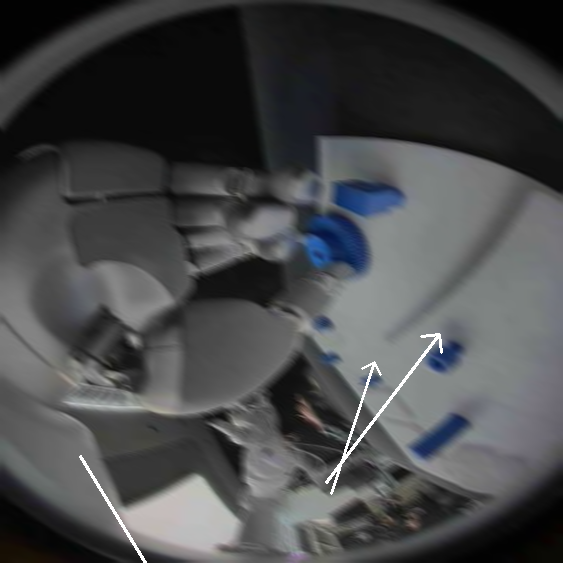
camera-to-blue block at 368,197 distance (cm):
6.0
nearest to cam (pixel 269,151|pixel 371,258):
pixel 371,258
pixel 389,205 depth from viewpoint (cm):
6.9
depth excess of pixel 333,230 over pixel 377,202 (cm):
5.2
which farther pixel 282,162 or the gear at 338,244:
pixel 282,162
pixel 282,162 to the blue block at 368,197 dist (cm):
14.4
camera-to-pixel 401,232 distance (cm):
8.2
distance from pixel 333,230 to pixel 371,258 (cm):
3.2
